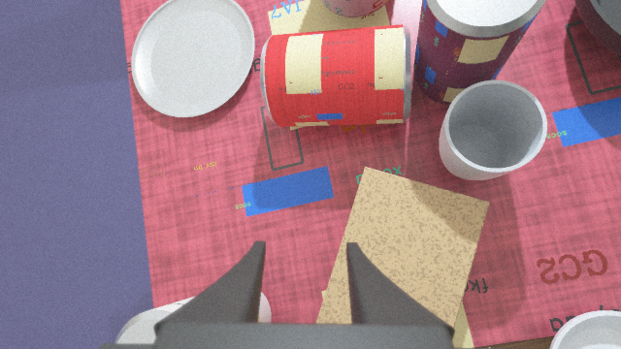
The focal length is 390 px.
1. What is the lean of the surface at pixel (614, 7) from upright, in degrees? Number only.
90
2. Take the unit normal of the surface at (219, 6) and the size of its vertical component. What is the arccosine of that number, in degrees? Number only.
25
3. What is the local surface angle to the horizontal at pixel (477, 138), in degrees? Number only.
0
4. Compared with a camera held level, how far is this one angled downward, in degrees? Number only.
75
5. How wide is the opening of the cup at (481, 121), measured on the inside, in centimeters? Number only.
5.5
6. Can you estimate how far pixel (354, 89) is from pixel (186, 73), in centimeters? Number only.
19.0
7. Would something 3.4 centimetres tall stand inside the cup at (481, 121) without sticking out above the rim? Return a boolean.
True
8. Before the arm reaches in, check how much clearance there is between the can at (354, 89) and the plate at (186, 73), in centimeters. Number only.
3.1
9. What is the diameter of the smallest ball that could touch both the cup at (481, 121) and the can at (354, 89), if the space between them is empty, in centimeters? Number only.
2.5
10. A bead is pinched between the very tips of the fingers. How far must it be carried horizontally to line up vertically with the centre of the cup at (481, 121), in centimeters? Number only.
12.0
